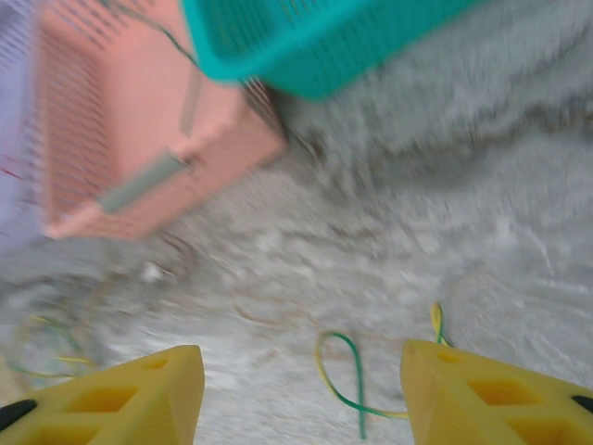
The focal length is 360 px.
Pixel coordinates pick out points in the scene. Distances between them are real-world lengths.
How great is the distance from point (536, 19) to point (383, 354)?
9.78 inches

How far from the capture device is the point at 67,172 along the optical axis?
339 mm

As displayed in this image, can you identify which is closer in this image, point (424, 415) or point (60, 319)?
point (424, 415)

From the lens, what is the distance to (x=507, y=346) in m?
0.211

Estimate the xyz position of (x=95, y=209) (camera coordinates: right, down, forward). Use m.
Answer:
(-0.154, -0.010, 0.273)

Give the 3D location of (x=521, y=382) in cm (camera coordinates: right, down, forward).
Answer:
(4.3, 3.1, 6.9)

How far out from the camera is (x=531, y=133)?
229mm

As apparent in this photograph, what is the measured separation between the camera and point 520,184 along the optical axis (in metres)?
0.226

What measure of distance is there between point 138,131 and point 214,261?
18.9 centimetres

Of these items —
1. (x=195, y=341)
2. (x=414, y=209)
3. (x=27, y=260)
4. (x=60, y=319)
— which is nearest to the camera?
(x=414, y=209)

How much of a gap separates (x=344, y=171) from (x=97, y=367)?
30.6cm

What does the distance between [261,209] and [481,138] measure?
17.4 centimetres

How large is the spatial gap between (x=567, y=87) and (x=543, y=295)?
131 millimetres

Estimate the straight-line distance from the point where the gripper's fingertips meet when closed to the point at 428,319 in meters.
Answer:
0.165

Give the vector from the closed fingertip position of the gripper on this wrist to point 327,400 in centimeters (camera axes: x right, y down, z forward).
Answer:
(2.0, 8.8, 15.7)

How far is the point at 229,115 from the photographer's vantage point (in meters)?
0.233

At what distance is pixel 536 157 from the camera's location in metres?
0.225

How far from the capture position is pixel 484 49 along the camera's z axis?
253 millimetres

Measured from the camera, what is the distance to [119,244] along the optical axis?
0.380 m

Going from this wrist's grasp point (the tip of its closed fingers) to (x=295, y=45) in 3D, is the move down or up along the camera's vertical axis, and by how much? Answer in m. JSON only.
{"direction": "up", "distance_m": 0.132}

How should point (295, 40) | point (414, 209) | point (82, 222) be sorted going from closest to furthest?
point (295, 40)
point (414, 209)
point (82, 222)

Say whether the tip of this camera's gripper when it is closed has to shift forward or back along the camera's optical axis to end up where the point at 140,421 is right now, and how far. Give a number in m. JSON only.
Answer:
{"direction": "back", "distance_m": 0.033}

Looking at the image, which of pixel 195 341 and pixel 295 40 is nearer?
pixel 295 40

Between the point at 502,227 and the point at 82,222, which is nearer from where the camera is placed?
the point at 502,227

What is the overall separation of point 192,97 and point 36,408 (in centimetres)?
35.4

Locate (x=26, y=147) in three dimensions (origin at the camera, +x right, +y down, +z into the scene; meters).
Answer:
(-0.269, -0.074, 0.355)

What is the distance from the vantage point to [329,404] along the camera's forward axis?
0.249 m
